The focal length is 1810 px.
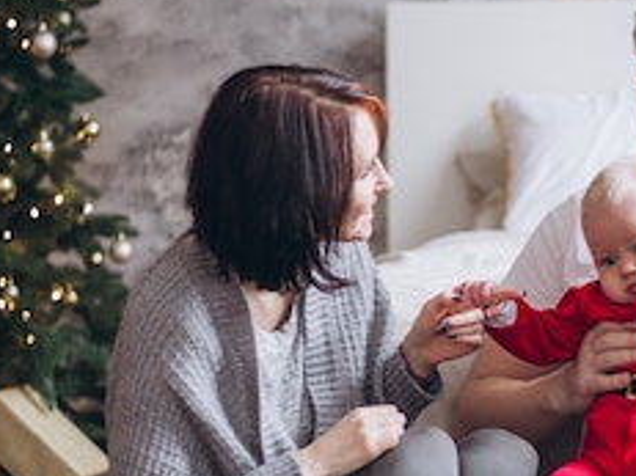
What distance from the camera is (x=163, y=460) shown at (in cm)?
201

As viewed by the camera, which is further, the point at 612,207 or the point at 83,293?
the point at 83,293

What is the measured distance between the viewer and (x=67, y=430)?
3935 mm

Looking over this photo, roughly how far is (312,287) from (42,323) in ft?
6.42

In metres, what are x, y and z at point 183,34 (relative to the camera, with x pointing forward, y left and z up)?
(4.69, 0.34, 0.52)

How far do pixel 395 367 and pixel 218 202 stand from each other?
0.34 meters

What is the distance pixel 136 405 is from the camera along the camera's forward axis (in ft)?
6.63

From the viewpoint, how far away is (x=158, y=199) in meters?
4.75

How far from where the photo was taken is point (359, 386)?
2.20 metres

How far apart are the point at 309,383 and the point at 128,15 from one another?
272 cm

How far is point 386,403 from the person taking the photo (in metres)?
2.24

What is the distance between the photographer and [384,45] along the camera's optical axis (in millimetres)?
4613

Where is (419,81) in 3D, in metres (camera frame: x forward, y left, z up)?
(4.44, -0.25, 0.38)

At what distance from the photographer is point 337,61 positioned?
464 centimetres

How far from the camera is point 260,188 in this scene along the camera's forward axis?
202 centimetres

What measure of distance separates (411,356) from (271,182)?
0.32m

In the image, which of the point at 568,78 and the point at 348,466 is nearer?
the point at 348,466

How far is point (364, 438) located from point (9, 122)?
208 cm

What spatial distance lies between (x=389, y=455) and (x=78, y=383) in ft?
7.11

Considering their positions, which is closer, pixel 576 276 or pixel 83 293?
pixel 576 276

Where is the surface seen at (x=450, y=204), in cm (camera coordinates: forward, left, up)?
(443, -32, 8)
